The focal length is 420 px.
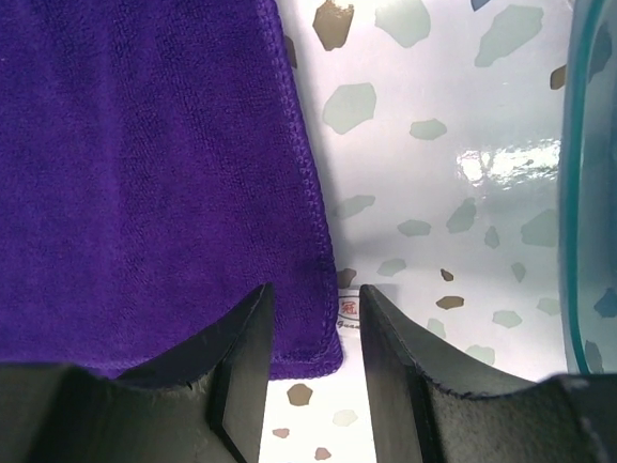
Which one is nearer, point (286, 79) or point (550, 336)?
point (286, 79)

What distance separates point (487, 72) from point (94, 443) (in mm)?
135

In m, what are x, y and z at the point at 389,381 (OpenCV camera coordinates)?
(0.018, 0.032, 0.089)

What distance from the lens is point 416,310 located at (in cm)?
16.8

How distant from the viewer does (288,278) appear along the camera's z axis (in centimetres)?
17.0

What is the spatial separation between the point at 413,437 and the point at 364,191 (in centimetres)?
9.9

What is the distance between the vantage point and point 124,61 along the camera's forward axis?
14.7 centimetres

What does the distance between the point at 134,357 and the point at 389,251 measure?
0.450ft

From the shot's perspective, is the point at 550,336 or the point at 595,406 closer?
the point at 595,406

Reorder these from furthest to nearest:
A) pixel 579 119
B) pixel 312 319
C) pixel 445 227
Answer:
pixel 312 319
pixel 445 227
pixel 579 119

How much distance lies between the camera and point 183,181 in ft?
0.53

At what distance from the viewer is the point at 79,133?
162mm

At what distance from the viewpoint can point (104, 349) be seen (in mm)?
209

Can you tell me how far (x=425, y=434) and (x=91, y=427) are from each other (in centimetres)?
4.5

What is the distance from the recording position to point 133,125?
0.512 ft

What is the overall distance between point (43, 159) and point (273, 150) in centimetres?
9.6

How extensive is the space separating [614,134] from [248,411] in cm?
13.4

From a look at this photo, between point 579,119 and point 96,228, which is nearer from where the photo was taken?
point 579,119

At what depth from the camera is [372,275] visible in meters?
0.17

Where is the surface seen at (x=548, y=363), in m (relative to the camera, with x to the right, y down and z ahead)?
(0.097, 0.053, 0.165)

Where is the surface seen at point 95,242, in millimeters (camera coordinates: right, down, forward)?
(-92, 5, 183)

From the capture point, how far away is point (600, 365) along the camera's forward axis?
0.524 feet

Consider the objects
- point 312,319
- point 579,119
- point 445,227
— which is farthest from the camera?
point 312,319
